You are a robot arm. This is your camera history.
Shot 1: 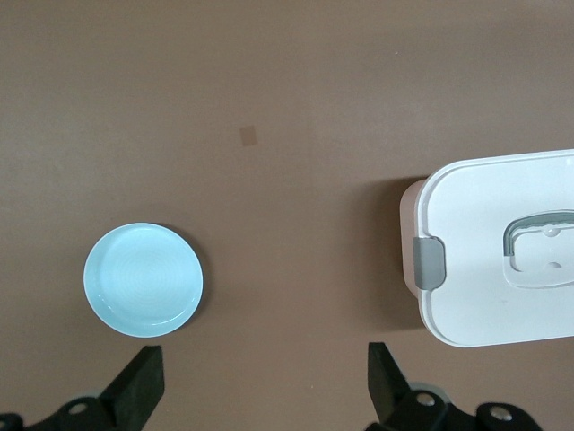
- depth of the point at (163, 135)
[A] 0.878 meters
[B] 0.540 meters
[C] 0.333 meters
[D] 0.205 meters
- B
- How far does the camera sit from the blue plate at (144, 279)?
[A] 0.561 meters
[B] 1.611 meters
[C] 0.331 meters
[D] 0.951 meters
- A
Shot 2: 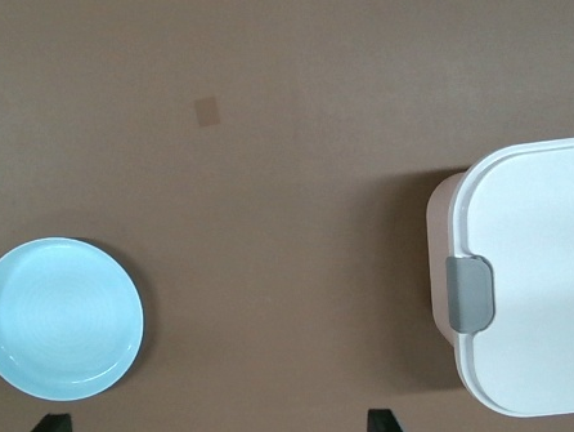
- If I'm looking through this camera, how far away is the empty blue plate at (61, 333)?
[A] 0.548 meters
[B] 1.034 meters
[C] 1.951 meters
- A
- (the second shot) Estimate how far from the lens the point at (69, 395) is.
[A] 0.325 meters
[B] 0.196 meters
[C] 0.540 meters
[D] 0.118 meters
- C
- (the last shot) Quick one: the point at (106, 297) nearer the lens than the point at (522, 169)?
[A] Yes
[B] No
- B
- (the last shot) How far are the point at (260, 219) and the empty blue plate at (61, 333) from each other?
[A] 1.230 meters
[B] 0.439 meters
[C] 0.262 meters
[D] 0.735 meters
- C
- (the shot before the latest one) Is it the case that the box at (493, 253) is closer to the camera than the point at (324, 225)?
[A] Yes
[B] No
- A
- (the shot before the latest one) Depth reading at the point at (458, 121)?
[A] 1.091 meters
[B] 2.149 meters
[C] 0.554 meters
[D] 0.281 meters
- C
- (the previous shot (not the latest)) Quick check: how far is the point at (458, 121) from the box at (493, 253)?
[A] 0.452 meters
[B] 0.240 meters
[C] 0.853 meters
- B
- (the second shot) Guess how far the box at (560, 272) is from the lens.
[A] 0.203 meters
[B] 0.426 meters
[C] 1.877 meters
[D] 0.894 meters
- B
